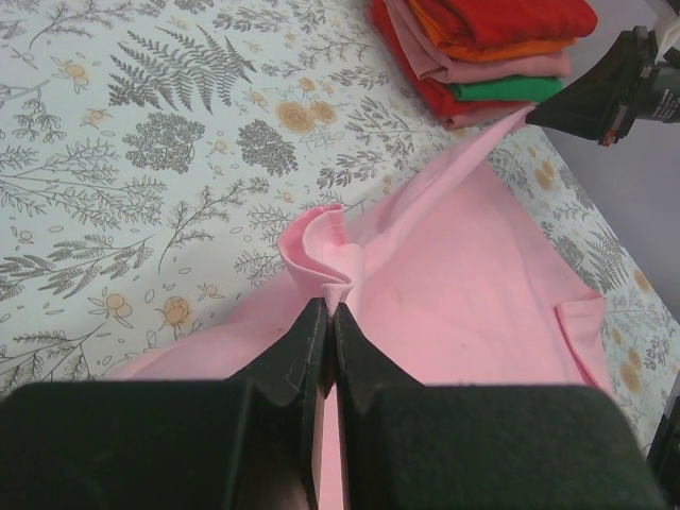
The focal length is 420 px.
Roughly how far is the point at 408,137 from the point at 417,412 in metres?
0.511

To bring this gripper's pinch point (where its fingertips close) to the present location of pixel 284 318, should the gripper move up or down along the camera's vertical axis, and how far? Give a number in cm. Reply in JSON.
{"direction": "down", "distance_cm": 2.6}

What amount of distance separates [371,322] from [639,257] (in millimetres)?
611

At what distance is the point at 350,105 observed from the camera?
47.7 cm

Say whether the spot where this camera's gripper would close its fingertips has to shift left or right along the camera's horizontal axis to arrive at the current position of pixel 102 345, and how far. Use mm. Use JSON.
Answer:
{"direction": "left", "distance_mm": 140}

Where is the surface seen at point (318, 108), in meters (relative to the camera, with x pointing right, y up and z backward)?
(-0.014, 0.161, -0.448)

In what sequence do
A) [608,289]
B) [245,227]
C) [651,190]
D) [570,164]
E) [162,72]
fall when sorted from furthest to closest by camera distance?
[570,164]
[651,190]
[608,289]
[162,72]
[245,227]

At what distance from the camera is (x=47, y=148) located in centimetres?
28.7

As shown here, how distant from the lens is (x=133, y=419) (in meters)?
0.031

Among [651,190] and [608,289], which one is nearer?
[608,289]

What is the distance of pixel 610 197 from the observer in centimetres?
71.2

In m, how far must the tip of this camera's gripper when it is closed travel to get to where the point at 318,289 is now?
0.011

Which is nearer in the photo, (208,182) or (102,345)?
(102,345)

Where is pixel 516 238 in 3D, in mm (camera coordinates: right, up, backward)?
(239, 26, -535)

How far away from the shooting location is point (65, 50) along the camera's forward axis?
1.067 feet

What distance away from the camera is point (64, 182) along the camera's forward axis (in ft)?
0.930

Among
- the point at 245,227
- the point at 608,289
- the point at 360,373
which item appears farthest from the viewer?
the point at 608,289

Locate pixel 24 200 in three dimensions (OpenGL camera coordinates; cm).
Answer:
(-19.9, 3.8, -26.7)

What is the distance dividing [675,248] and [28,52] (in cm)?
88.2

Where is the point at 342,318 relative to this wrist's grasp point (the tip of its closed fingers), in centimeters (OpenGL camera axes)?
(0.5, 0.1, 2.8)

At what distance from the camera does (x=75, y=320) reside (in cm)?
25.3

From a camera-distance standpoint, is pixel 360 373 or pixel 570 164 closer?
pixel 360 373

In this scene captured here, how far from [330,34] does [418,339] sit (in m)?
0.390

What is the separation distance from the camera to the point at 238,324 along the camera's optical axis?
0.292 m

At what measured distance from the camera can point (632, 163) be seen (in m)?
0.676

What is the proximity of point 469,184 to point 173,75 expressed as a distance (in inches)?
14.25

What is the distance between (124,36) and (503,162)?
49.6 centimetres
